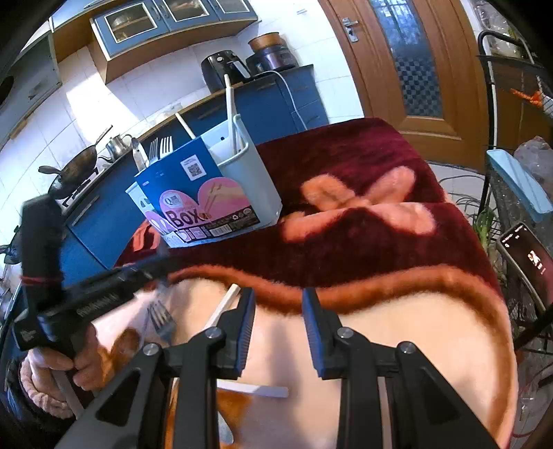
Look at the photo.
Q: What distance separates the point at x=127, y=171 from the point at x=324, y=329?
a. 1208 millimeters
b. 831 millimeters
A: b
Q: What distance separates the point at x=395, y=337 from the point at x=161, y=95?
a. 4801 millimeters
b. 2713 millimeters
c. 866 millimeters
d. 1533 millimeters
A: d
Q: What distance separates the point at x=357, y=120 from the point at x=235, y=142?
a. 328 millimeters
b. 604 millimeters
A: a
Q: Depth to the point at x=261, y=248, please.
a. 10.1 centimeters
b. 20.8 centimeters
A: b
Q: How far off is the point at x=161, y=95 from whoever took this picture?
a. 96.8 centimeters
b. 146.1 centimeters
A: a
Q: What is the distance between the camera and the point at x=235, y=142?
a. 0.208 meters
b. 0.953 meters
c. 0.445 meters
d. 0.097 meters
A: a
